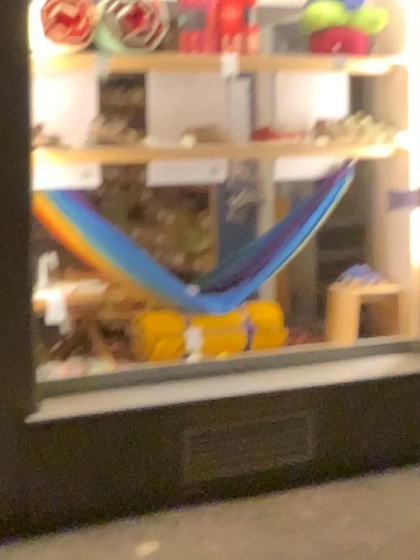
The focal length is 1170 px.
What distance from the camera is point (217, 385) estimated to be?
508 cm

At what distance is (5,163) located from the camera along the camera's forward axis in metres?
4.70

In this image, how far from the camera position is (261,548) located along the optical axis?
4545mm

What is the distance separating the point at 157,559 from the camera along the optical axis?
14.6 feet

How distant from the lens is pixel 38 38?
4.50 m

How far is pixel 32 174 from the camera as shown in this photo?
15.1ft

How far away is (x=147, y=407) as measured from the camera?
4.93m

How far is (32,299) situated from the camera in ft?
15.4
